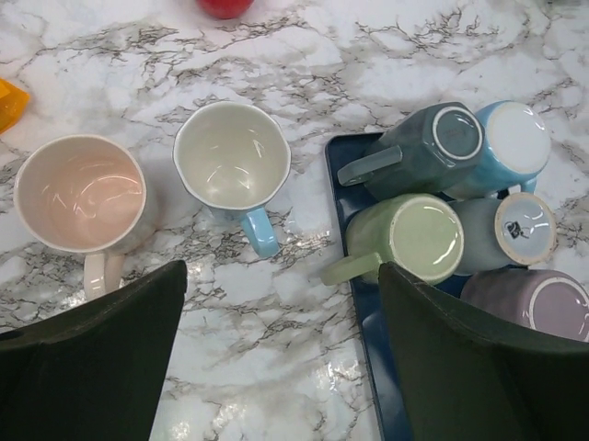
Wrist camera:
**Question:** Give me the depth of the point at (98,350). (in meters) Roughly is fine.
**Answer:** 0.08 meters

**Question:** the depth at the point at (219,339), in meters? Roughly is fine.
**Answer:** 0.35 meters

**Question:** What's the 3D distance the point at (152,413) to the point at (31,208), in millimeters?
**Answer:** 214 millimeters

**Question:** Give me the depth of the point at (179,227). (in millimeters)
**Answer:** 353 millimeters

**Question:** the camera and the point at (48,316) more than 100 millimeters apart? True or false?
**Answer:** True

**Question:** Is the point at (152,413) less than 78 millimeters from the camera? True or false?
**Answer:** False

